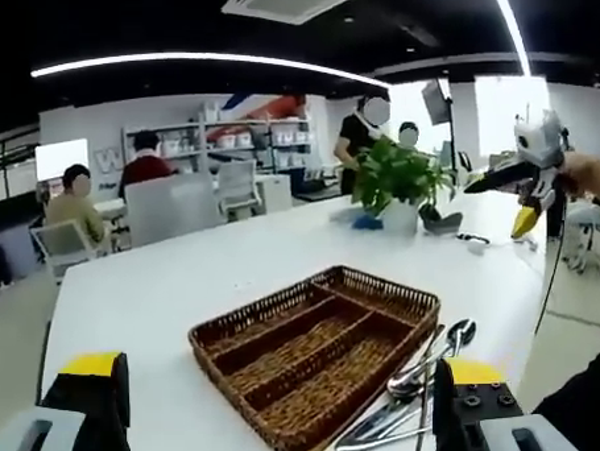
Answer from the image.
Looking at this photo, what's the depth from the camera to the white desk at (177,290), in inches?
around 25.0 inches
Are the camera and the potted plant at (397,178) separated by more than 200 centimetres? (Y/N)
N
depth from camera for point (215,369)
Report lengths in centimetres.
around 31.1 centimetres
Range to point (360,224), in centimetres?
around 102.7 centimetres
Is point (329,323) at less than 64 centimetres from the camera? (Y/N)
Y
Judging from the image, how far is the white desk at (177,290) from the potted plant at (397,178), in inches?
around 27.8 inches
